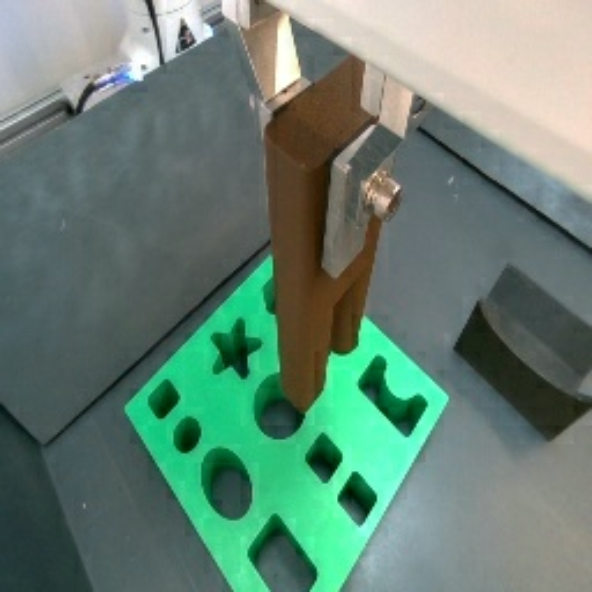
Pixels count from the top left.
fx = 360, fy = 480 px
The depth of point (112, 137) is 0.408 m.
The photo places point (112, 324) at a depth of 0.418 m.
Of point (195, 163) and point (465, 505), the more distant from the viewpoint is point (195, 163).
The distance separating point (465, 505) and point (183, 132) is roughly 0.443 m.
